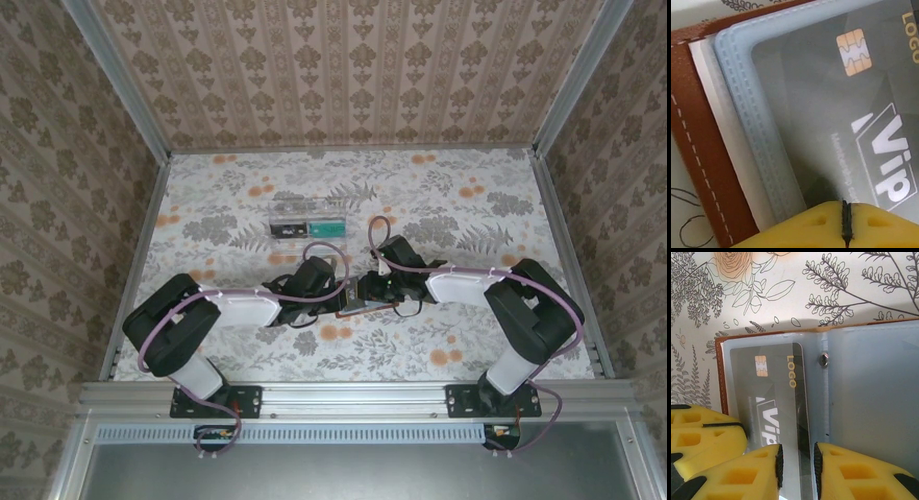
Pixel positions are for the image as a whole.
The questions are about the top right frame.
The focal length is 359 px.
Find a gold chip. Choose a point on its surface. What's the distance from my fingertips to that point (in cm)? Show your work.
Where the fingertips would meet: pixel (846, 221), depth ≈ 9.4 cm
Gold chip: pixel (851, 45), depth ≈ 9.6 cm
Forward = object depth − fingertip depth = 9.6 − 9.4 = 0.2 cm
Right of the fingertips ≈ 0.1 cm
Down from the fingertips ≈ -4.6 cm
Distance = √(forward² + right² + down²) = √(0.2² + 0.1² + (-4.6)²) = 4.6 cm
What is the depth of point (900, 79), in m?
0.104
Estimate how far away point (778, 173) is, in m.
0.085
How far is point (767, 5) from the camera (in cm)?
9.5
